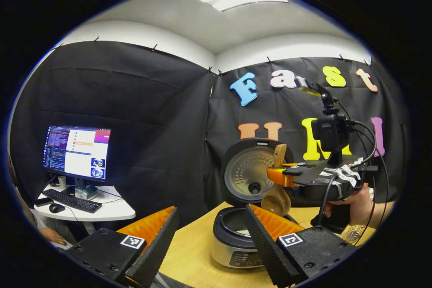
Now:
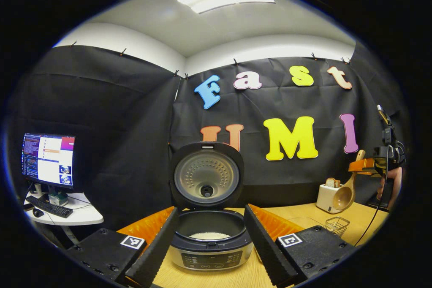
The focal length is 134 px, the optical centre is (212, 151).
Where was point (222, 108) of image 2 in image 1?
[259, 105]
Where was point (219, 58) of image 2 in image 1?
[250, 56]
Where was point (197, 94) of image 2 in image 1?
[233, 91]
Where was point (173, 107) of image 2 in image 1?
[209, 102]
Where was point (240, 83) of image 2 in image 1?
[276, 82]
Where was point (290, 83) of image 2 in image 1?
[325, 84]
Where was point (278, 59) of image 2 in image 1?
[310, 59]
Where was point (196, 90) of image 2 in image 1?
[231, 86]
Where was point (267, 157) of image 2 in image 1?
[305, 157]
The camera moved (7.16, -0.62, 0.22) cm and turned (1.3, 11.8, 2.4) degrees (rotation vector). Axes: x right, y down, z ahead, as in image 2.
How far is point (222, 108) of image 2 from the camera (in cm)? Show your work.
Match in image 1: (259, 105)
Lens distortion: too large to triangulate
Estimated depth ~ 98.1 cm
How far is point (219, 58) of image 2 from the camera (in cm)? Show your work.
Match in image 1: (250, 56)
Lens distortion: too large to triangulate
Estimated depth ~ 141.3 cm
